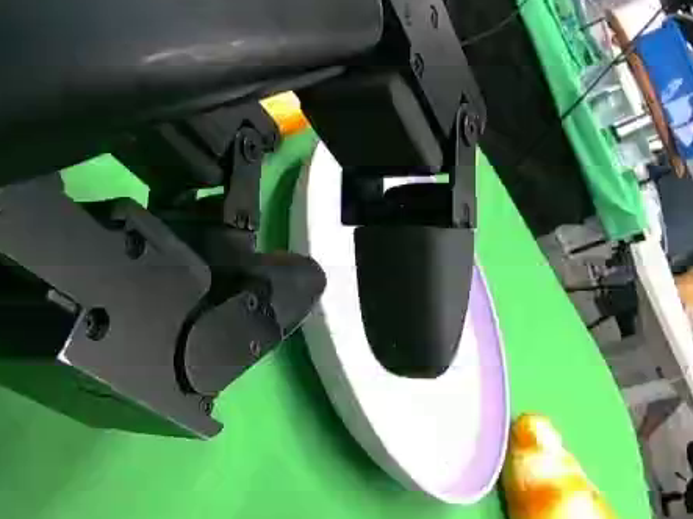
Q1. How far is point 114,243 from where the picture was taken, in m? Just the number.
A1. 0.093

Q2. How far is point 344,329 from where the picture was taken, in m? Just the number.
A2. 0.280

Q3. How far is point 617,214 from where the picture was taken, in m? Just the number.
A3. 0.997

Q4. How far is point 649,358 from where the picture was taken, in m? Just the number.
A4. 1.239

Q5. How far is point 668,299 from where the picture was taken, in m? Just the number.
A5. 1.272

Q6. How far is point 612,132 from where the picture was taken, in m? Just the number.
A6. 1.039

